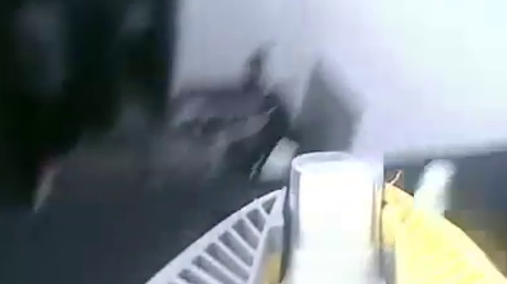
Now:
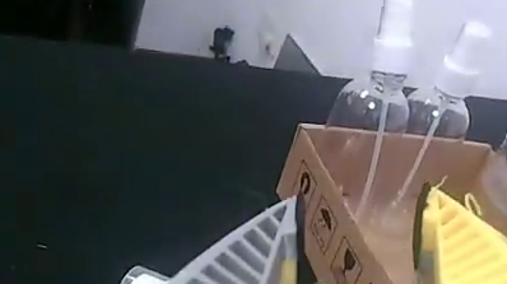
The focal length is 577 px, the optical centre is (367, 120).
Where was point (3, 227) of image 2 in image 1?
out of view
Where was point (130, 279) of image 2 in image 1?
out of view
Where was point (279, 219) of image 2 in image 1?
on the gripper
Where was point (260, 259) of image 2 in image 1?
on the gripper
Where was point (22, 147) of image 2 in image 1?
out of view
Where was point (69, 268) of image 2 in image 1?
out of view
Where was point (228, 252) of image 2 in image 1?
on the gripper
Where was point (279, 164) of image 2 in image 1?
out of view
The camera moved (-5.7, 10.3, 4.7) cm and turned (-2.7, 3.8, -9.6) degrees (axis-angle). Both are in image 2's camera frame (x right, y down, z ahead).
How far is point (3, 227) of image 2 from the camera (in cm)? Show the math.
Same point in image 1: out of view, so can't triangulate
Depth by eye: about 26.7 cm
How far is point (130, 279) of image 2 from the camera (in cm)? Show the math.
Same point in image 1: out of view, so can't triangulate
Depth by eye: about 25.9 cm
